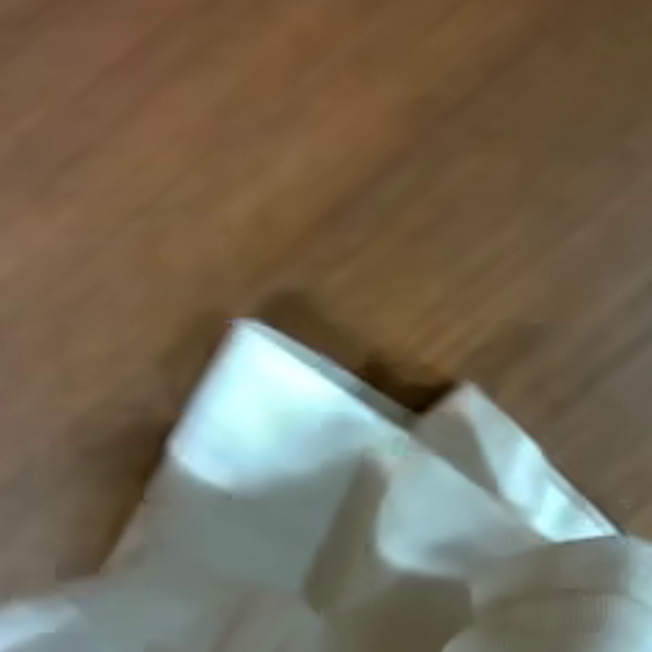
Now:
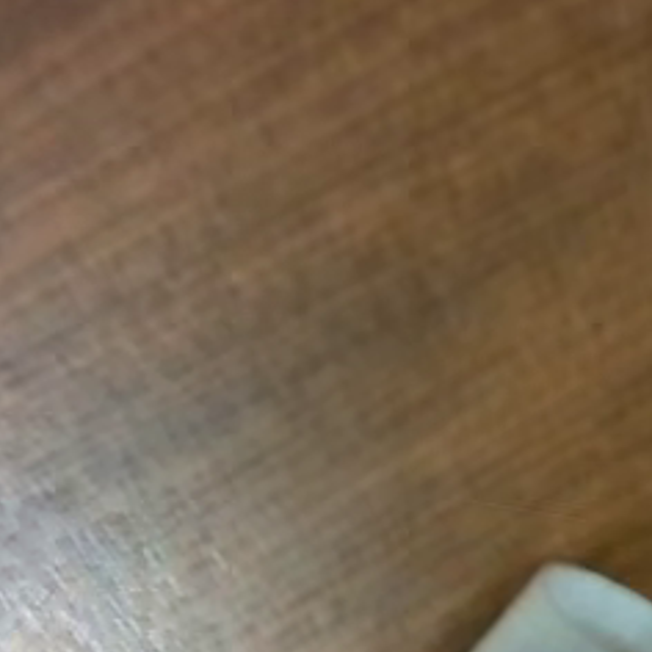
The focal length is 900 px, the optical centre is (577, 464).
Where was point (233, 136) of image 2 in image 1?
out of view
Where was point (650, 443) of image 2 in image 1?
out of view
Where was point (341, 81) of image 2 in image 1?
out of view
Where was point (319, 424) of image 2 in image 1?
out of view
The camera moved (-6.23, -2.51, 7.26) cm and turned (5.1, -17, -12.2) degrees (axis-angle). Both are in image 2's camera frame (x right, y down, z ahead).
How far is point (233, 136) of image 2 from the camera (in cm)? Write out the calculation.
Same point in image 1: out of view, so can't triangulate
Depth ≈ 8.9 cm
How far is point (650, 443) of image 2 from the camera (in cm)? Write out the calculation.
Same point in image 1: out of view, so can't triangulate
Depth ≈ 9.4 cm
